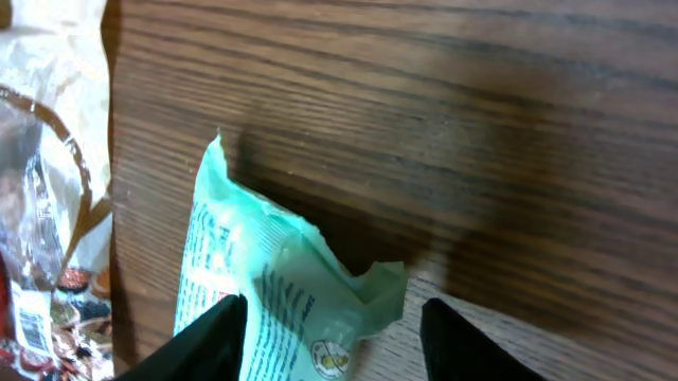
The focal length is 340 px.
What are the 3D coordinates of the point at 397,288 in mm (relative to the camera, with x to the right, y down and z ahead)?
(15, 25, 86)

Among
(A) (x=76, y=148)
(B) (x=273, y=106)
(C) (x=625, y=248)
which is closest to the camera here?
(C) (x=625, y=248)

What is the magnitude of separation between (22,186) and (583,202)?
217mm

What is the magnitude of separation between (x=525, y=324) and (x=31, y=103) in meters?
0.20

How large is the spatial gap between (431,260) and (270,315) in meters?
0.05

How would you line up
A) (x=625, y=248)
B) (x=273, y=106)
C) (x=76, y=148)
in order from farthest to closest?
(x=76, y=148), (x=273, y=106), (x=625, y=248)

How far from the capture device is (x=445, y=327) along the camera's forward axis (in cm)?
7.5

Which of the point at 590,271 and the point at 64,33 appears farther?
the point at 64,33

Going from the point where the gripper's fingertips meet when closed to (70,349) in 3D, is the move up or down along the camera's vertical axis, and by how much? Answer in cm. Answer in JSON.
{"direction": "down", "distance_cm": 4.4}

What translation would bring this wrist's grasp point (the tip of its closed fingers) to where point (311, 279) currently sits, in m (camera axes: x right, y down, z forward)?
(-0.006, -0.012, -0.010)

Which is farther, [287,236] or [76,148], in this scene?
[76,148]

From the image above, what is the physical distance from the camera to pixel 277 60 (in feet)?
0.37

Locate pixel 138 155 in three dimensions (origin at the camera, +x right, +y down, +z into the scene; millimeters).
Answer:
(-87, -15, 151)

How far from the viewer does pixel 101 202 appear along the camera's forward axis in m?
0.17

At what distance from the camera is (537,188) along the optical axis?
0.09 m

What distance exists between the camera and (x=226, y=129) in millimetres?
127

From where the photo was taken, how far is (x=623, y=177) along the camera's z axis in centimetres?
8.1

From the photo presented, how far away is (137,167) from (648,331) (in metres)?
0.19

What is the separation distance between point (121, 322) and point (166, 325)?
0.04 m

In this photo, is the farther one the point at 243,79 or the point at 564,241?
the point at 243,79

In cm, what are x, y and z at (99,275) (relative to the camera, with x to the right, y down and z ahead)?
(-11.7, 4.3, 16.7)

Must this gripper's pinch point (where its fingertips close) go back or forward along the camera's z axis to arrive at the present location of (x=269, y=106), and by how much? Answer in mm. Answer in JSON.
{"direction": "forward", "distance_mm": 23}

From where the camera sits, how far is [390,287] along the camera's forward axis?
0.278 ft

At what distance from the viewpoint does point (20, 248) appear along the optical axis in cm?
16.0

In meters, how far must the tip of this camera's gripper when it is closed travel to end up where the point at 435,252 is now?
0.04

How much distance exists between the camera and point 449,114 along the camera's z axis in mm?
94

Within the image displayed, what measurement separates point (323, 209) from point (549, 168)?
0.07 metres
